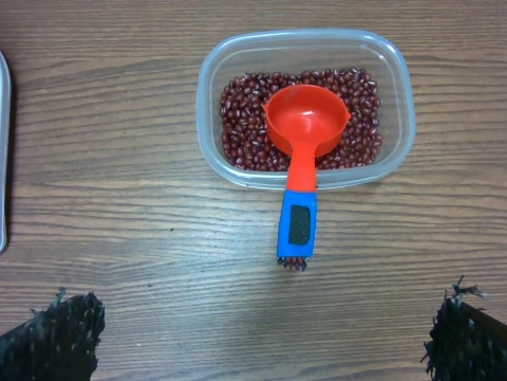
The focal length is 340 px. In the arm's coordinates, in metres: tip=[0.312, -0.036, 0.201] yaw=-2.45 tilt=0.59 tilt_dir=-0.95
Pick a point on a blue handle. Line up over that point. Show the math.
Blue handle: at (297, 218)
Where the gripper would land: (261, 267)
Offset right in the picture ≈ 0.022 m
Offset up in the picture ≈ 0.036 m
Picture right, in the arm's axes = (cos(yaw), sin(yaw)) = (cos(-2.45), sin(-2.45)) = (-0.770, -0.638)
Picture up, in the arm's axes = (-sin(yaw), cos(yaw)) = (0.638, -0.770)
Move = offset right × picture right + offset up × picture up = 0.022 × (-0.770, -0.638) + 0.036 × (0.638, -0.770) = (0.006, -0.042) m
Target = tip + move = (0.312, -0.036) + (0.006, -0.042) = (0.318, -0.078) m
Distance to move = √(0.006² + (-0.042)²) = 0.042 m
Lined up already (within 0.02 m)? 0.042 ≥ 0.02, so no
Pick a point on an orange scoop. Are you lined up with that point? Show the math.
Orange scoop: at (306, 110)
Where the gripper would land: (261, 267)
Offset right in the picture ≈ 0.037 m
Offset up in the picture ≈ 0.133 m
Picture right, in the arm's axes = (cos(yaw), sin(yaw)) = (cos(-2.45), sin(-2.45)) = (-0.770, -0.638)
Picture up, in the arm's axes = (-sin(yaw), cos(yaw)) = (0.638, -0.770)
Move = offset right × picture right + offset up × picture up = 0.037 × (-0.770, -0.638) + 0.133 × (0.638, -0.770) = (0.056, -0.126) m
Target = tip + move = (0.312, -0.036) + (0.056, -0.126) = (0.368, -0.162) m
Distance to move = √(0.056² + (-0.126)²) = 0.138 m
Lined up (within 0.02 m)? 0.138 ≥ 0.02, so no
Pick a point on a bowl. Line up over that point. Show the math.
Bowl: at (294, 51)
Where the gripper would land: (261, 267)
Offset right in the picture ≈ 0.023 m
Offset up in the picture ≈ 0.169 m
Picture right, in the arm's axes = (cos(yaw), sin(yaw)) = (cos(-2.45), sin(-2.45)) = (-0.770, -0.638)
Picture up, in the arm's axes = (-sin(yaw), cos(yaw)) = (0.638, -0.770)
Move = offset right × picture right + offset up × picture up = 0.023 × (-0.770, -0.638) + 0.169 × (0.638, -0.770) = (0.090, -0.145) m
Target = tip + move = (0.312, -0.036) + (0.090, -0.145) = (0.402, -0.181) m
Distance to move = √(0.090² + (-0.145)²) = 0.171 m
Lined up already (within 0.02 m)? 0.171 ≥ 0.02, so no
